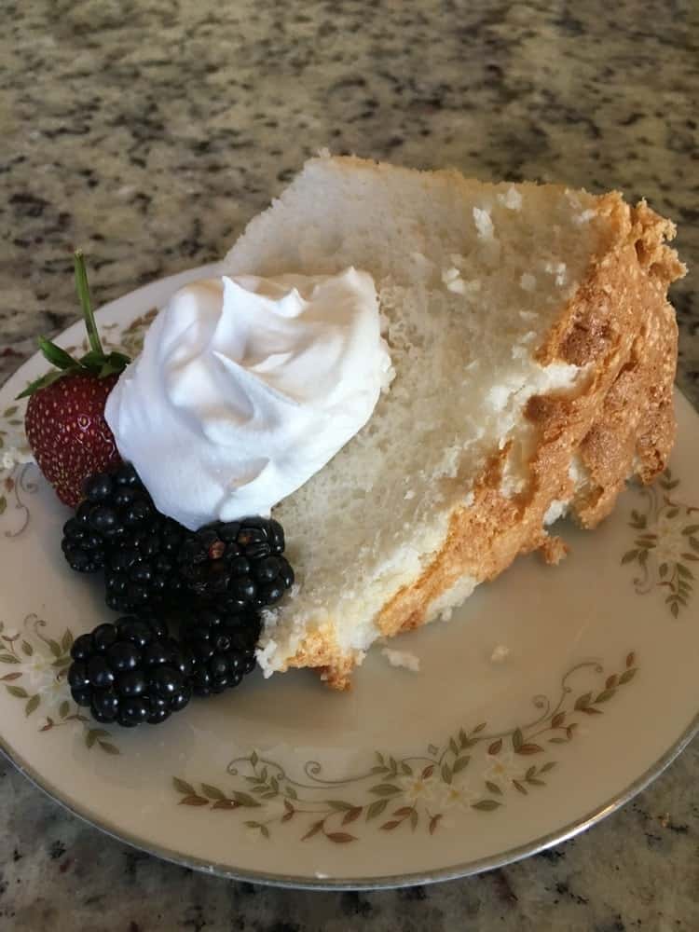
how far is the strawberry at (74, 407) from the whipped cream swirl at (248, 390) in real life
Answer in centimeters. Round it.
4 cm
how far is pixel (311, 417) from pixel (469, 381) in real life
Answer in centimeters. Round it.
4 cm
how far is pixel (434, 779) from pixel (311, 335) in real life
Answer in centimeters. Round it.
9 cm
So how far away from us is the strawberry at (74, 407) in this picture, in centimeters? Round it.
28 cm
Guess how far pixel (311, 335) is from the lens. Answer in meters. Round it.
0.27 m
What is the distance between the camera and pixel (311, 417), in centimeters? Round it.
26 cm
